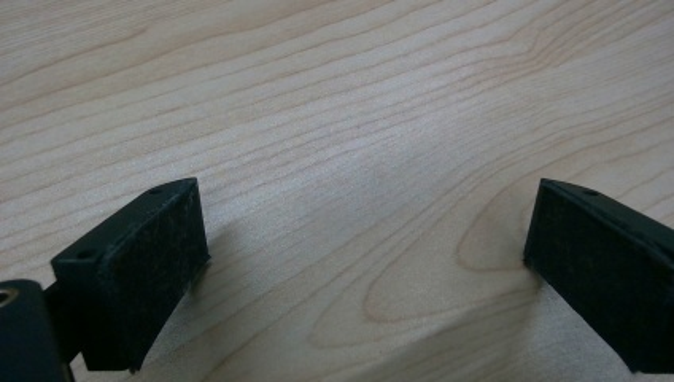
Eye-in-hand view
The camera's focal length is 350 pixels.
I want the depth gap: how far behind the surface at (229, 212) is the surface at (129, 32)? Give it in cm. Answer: The surface at (129, 32) is farther by 3.0 cm.
